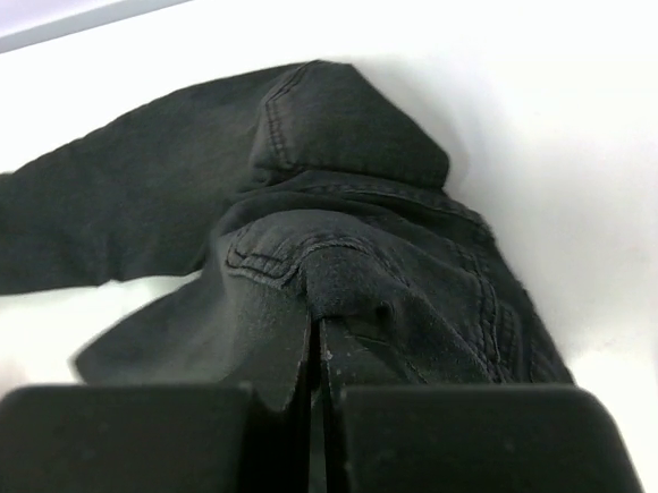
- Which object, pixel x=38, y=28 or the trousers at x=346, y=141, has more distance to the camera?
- Between pixel x=38, y=28 and the trousers at x=346, y=141, the more distant from the lens is pixel x=38, y=28.
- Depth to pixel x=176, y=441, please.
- The estimated depth of pixel x=176, y=441 from the camera is 0.03 m.
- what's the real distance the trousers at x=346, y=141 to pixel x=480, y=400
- The estimated distance from pixel x=480, y=400 to the trousers at x=346, y=141 is 0.28 m.
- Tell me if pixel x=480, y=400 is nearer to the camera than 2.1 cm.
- no
